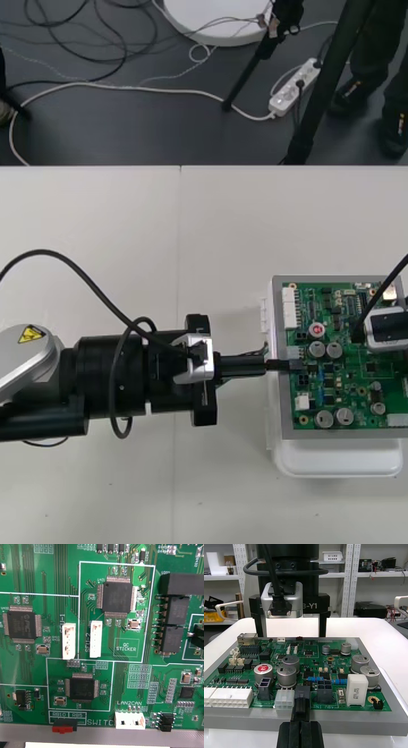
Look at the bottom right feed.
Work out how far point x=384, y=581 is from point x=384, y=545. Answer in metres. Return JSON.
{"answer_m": 0.523}

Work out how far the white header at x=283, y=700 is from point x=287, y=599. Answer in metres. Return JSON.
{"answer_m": 0.093}

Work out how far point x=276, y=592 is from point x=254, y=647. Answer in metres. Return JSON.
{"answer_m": 0.099}

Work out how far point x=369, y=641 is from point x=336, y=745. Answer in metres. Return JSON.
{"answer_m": 0.508}

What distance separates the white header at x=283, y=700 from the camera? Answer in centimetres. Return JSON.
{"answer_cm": 13.4}

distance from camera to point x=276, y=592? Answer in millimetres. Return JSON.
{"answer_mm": 151}

